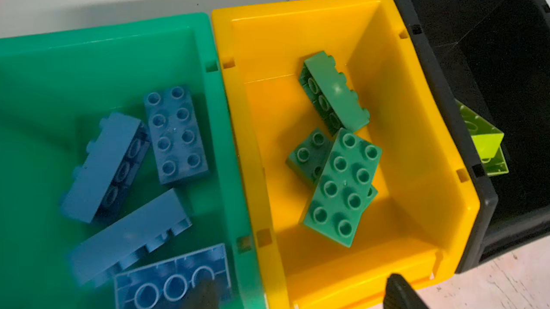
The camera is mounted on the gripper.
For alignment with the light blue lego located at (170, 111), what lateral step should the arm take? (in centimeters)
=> 9.0 centimeters to the left.
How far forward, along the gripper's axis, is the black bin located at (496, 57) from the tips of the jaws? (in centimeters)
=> 18.6 centimeters.
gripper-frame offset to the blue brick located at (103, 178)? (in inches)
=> 4.6 inches to the left, then 0.8 inches down, then 3.3 inches forward.
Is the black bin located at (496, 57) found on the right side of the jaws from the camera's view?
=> Yep.
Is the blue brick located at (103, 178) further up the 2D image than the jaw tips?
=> Yep.
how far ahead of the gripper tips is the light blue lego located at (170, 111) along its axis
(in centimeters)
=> 12.8 centimeters.
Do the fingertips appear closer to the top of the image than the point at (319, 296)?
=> Yep.
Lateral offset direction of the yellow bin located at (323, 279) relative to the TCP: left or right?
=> Right.
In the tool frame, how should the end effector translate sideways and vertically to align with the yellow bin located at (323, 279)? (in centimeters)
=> 1.6 centimeters to the right, then 7.5 centimeters down.
